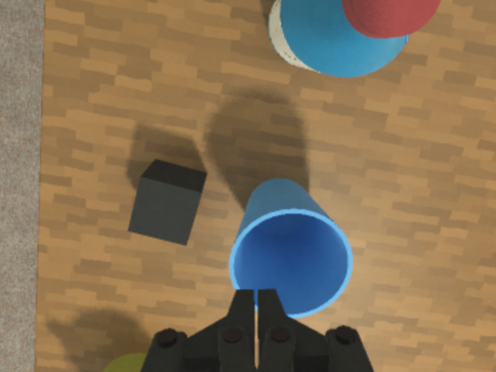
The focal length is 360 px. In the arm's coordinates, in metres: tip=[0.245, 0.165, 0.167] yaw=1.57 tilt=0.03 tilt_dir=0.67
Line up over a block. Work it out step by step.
Block: at (167, 201)
Where the gripper would land: (249, 142)
Gap right in the picture ≈ -0.063 m
Gap up in the picture ≈ -0.034 m
Picture right, in the arm's axes = (cos(yaw), sin(yaw)) = (cos(1.57), sin(1.57)) = (0.001, 1.000)
Picture up, in the arm's axes = (-sin(yaw), cos(yaw)) = (-1.000, 0.001)
Move = gap right × picture right + gap up × picture up = -0.063 × (0.001, 1.000) + (-0.034) × (-1.000, 0.001) = (0.034, -0.063) m
New position = tip + move = (0.245, 0.165) + (0.034, -0.063) = (0.279, 0.102) m
Length of the move = √(0.034² + (-0.063)²) = 0.072 m
Lined up already (within 0.02 m)? 0.072 ≥ 0.02, so no
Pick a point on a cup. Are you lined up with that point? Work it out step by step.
Cup: at (290, 250)
Where the gripper would land: (249, 142)
Gap right in the picture ≈ 0.033 m
Gap up in the picture ≈ -0.089 m
Picture right, in the arm's axes = (cos(yaw), sin(yaw)) = (cos(1.57), sin(1.57)) = (0.001, 1.000)
Picture up, in the arm's axes = (-sin(yaw), cos(yaw)) = (-1.000, 0.001)
Move = gap right × picture right + gap up × picture up = 0.033 × (0.001, 1.000) + (-0.089) × (-1.000, 0.001) = (0.089, 0.033) m
New position = tip + move = (0.245, 0.165) + (0.089, 0.033) = (0.334, 0.198) m
Length of the move = √(0.089² + 0.033²) = 0.095 m
Lined up (within 0.02 m)? 0.095 ≥ 0.02, so no
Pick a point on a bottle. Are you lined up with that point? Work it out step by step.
Bottle: at (369, 3)
Where the gripper would land: (249, 142)
Gap right in the picture ≈ 0.039 m
Gap up in the picture ≈ 0.090 m
Picture right, in the arm's axes = (cos(yaw), sin(yaw)) = (cos(1.57), sin(1.57)) = (0.001, 1.000)
Picture up, in the arm's axes = (-sin(yaw), cos(yaw)) = (-1.000, 0.001)
Move = gap right × picture right + gap up × picture up = 0.039 × (0.001, 1.000) + 0.090 × (-1.000, 0.001) = (-0.090, 0.039) m
New position = tip + move = (0.245, 0.165) + (-0.090, 0.039) = (0.155, 0.204) m
Length of the move = √((-0.090)² + 0.039²) = 0.098 m
Lined up (within 0.02 m)? 0.098 ≥ 0.02, so no
